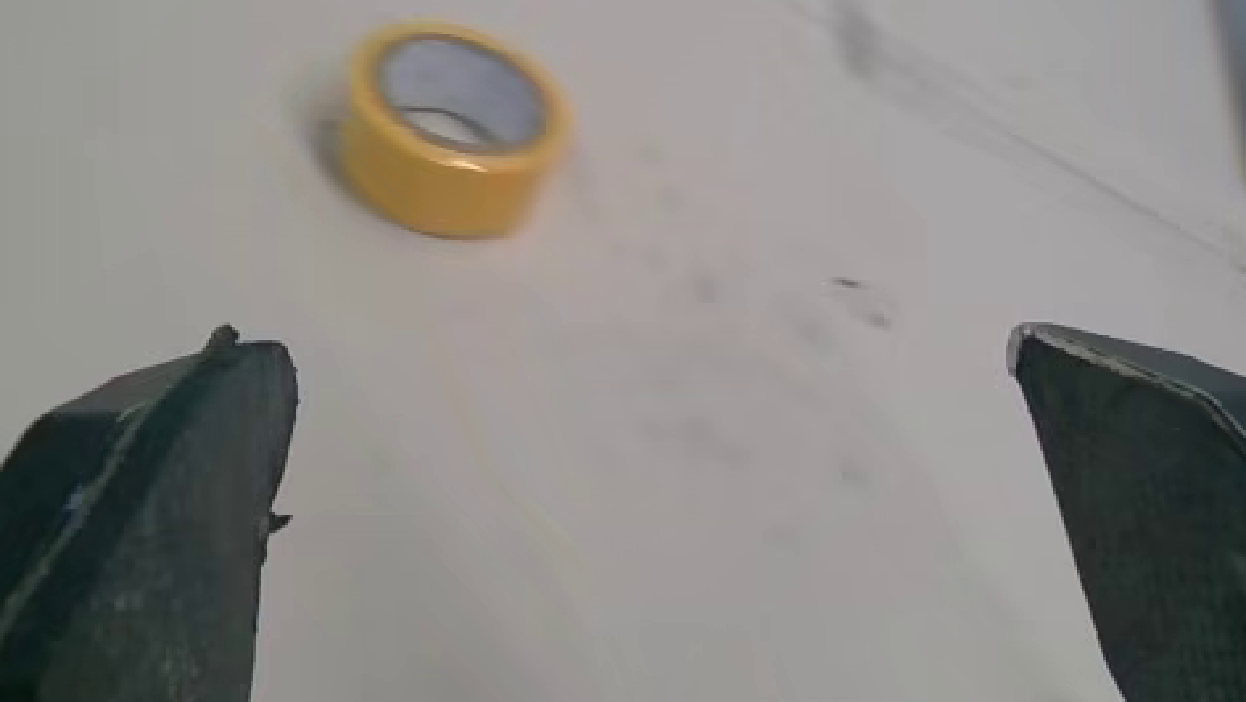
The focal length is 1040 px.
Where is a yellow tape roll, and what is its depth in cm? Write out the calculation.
Location: (450, 141)
Opposite edges: (351, 100), (552, 166)
Size in the image = √((552 − 351)² + (166 − 100)²) = 212 px
Physical size ≈ 3.9 cm
Distance from the camera = focal length × physical size ÷ size in the image = 1040 × 3.9 ÷ 212 = 19.1 cm
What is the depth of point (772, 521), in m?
0.176
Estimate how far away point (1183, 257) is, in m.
0.300
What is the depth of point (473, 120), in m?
0.213
